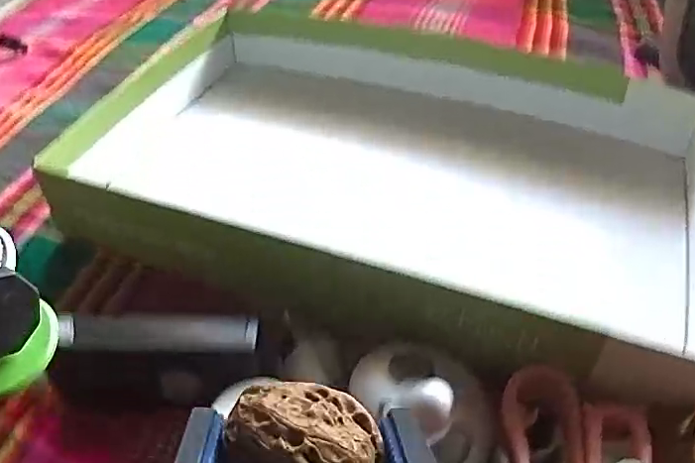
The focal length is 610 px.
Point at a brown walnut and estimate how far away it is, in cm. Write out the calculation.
Location: (304, 446)
Endpoints: (224, 441), (383, 455)
Size in pixels = sqrt((383 - 224)**2 + (455 - 441)**2) = 160 px
Actual size ~ 2.8 cm
Distance from the camera = focal length * actual size / size in pixels = 610 * 2.8 / 160 = 10.7 cm
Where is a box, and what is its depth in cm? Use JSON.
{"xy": [399, 283], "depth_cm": 16.6}
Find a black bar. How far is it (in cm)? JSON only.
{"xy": [161, 347], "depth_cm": 16.5}
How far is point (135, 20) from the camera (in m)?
0.387
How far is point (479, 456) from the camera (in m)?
0.147
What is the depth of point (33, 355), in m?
0.138
